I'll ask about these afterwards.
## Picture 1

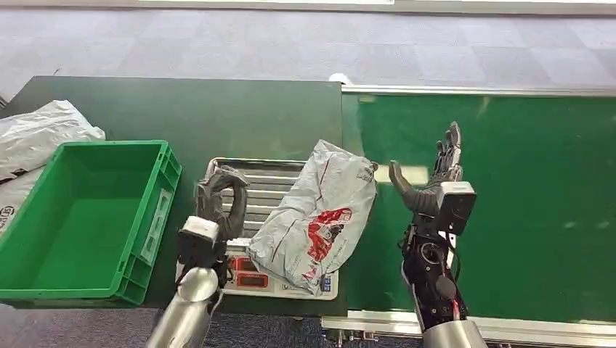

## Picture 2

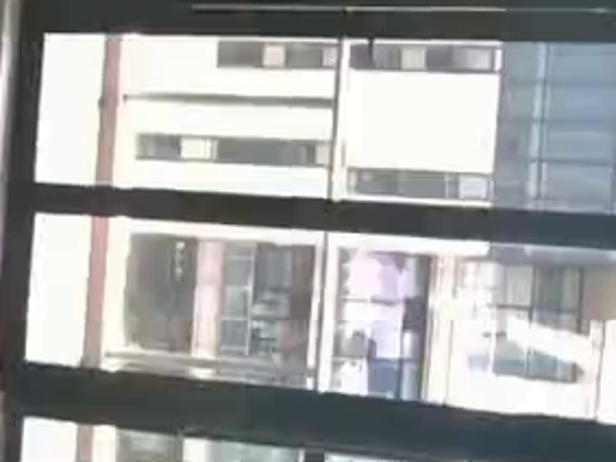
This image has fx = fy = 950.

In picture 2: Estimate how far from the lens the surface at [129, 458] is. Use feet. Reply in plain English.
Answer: I'd say 8.6 ft.
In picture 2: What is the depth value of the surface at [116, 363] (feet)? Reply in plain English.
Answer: Roughly 8.6 ft.
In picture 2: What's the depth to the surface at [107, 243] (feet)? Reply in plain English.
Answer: Close to 8.7 ft.
